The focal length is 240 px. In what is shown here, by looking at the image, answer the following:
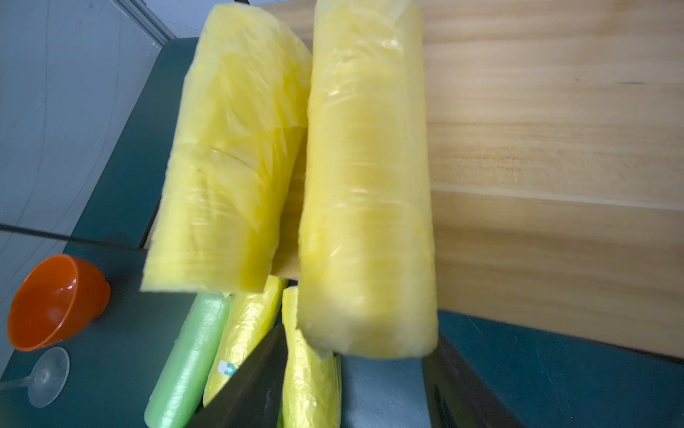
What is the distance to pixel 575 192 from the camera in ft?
0.354

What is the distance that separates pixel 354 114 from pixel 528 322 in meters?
0.106

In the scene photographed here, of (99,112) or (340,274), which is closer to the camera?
(340,274)

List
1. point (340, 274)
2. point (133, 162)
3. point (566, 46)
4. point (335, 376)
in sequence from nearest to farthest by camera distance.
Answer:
point (340, 274)
point (566, 46)
point (335, 376)
point (133, 162)

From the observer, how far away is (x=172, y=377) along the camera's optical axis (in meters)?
0.263

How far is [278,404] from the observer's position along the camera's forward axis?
0.294 feet

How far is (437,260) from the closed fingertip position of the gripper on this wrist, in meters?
0.052

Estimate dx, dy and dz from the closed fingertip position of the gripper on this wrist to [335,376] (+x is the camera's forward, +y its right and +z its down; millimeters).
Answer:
(141, -16, 101)

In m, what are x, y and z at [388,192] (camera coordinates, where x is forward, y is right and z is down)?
(0.085, 0.015, -0.006)

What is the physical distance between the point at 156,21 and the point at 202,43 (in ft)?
2.001

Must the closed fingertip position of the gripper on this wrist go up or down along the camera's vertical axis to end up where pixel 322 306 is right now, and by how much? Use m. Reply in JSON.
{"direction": "up", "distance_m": 0.022}

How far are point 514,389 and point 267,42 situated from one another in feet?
1.067

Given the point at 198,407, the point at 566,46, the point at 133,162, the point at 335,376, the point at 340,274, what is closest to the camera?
the point at 340,274

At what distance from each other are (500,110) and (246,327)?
280mm

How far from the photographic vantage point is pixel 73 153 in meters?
0.441

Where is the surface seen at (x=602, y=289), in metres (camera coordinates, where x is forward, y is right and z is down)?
(0.095, 0.102, 0.029)

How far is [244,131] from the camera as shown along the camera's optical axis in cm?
11.1

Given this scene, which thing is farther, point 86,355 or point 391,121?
point 86,355

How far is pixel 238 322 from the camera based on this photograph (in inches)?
10.03

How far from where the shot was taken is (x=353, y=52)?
0.099 meters

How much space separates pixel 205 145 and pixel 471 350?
0.281m

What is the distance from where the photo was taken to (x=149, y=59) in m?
0.522

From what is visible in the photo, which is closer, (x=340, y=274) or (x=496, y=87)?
(x=340, y=274)

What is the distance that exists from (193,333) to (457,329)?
29.2 centimetres

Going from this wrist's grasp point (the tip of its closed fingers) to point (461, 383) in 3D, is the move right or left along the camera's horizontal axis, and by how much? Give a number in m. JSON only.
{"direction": "right", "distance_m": 0.027}

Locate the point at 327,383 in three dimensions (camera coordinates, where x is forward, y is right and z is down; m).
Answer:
(0.225, -0.017, 0.151)

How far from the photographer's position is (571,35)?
5.21 inches
